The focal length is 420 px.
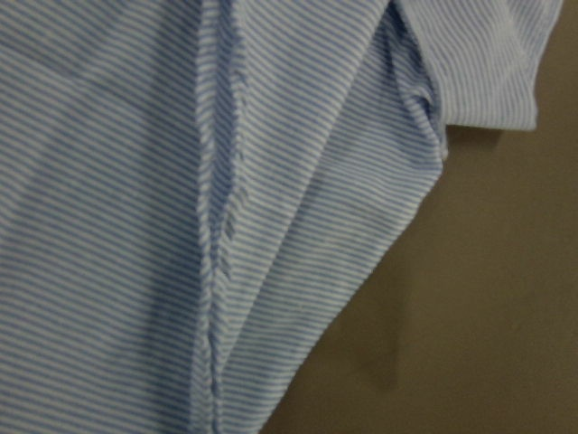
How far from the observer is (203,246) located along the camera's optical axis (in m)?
0.136

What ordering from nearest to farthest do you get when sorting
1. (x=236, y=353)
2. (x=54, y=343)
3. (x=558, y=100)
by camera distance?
(x=54, y=343)
(x=236, y=353)
(x=558, y=100)

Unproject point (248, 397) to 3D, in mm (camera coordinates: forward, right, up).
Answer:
(148, -15, -64)

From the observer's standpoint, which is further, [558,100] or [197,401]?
[558,100]

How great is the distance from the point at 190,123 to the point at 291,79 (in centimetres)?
3.7

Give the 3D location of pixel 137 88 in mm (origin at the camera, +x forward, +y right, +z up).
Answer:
(133, -49, 41)

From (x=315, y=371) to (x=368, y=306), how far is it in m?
0.032

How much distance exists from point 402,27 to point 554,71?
3.33 inches

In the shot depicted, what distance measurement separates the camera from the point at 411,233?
171 millimetres

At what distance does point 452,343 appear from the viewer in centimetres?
17.9

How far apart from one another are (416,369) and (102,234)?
0.436ft

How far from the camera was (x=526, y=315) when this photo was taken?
0.191m

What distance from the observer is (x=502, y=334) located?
0.187 metres

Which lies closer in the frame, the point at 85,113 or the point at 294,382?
the point at 85,113

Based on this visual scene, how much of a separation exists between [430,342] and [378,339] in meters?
0.025

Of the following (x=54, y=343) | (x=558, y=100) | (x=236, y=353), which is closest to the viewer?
(x=54, y=343)

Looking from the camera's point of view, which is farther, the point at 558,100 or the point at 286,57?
the point at 558,100

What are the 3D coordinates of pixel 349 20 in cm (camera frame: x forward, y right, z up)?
(14.4, 2.0, 6.7)

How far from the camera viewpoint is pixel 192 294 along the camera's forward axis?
5.50 inches

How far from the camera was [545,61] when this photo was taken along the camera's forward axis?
18.9cm

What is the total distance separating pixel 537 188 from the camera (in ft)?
0.625

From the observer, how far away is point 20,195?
12.3cm
